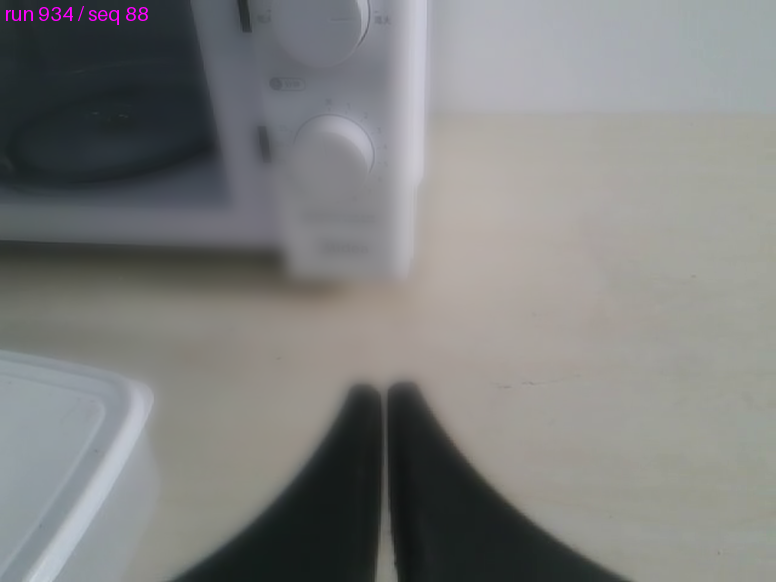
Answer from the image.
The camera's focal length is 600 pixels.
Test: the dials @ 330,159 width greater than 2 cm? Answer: Yep.
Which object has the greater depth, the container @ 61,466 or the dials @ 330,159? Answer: dials
